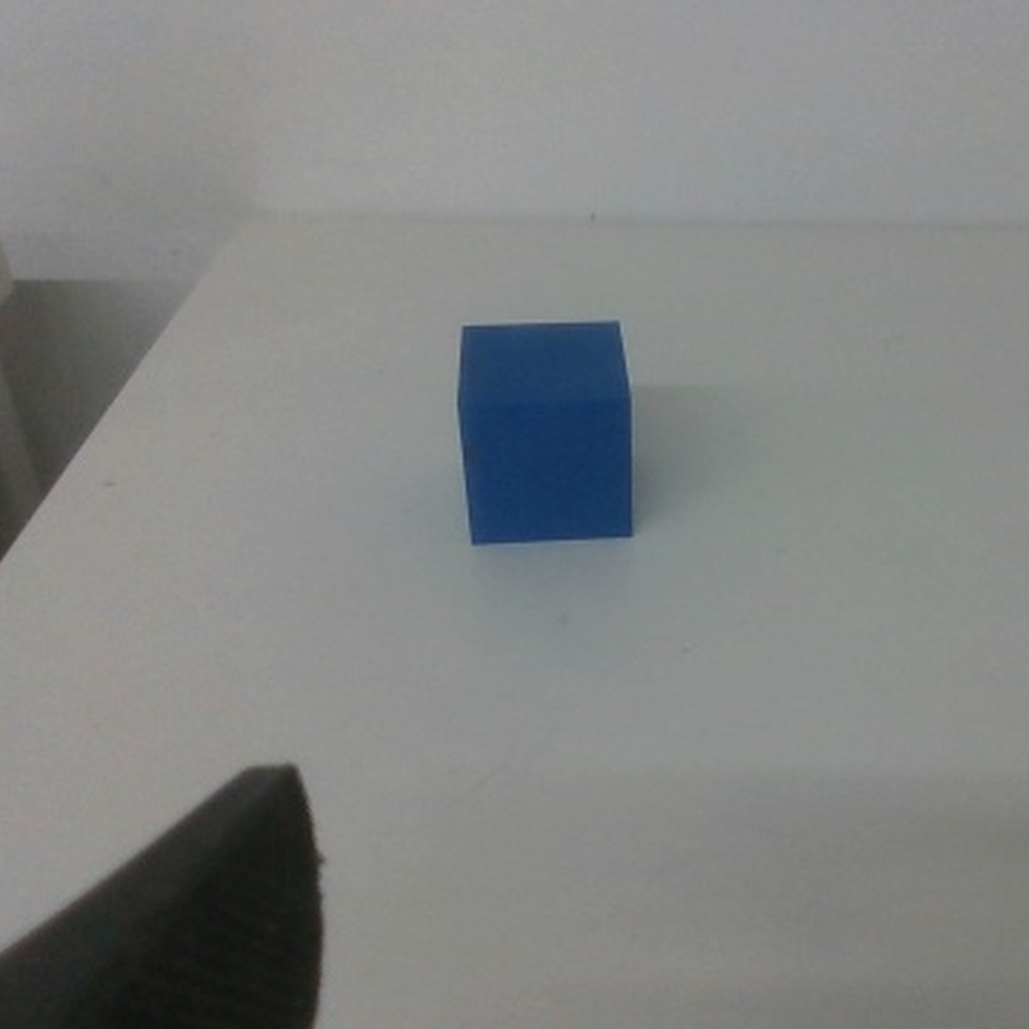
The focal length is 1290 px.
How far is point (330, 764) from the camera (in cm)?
32.5
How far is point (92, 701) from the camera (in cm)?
34.4
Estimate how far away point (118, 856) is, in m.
0.301
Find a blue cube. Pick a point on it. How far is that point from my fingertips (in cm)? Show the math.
Where the fingertips would meet: pixel (734, 831), depth: about 11.9 cm
Blue cube: pixel (544, 373), depth: about 38.5 cm
Ahead = object depth - fingertip depth = 38.5 - 11.9 = 26.6 cm
Right of the fingertips: about -4.8 cm
Down from the fingertips: about -7.3 cm
Distance = sqrt(ahead^2 + right^2 + down^2) = sqrt(26.6^2 + (-4.8)^2 + (-7.3)^2) = 28.0 cm
